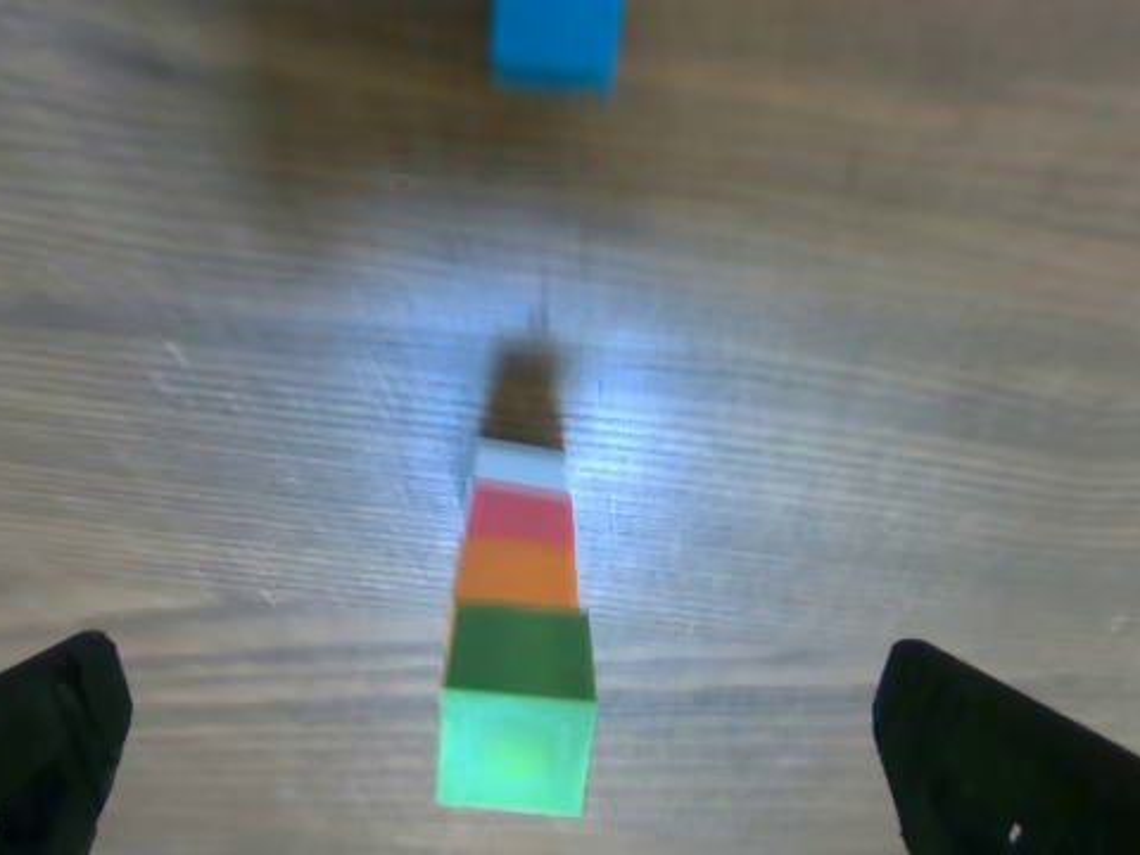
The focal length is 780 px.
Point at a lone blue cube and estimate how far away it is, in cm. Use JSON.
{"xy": [554, 39], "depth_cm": 15.9}
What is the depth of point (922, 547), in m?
0.226
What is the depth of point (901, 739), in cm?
9.1
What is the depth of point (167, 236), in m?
0.202
